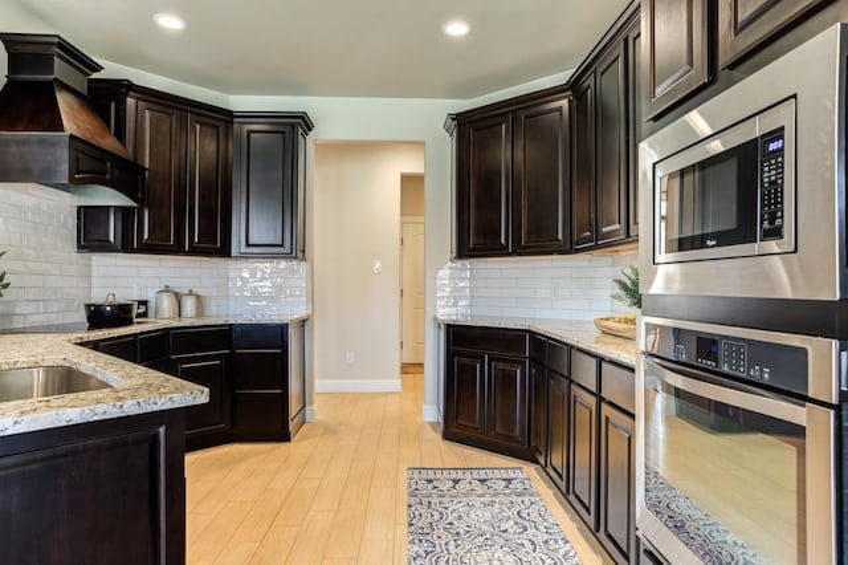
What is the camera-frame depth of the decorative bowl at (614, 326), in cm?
233.0
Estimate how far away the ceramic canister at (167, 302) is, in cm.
356.6
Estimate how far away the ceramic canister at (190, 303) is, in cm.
368.9
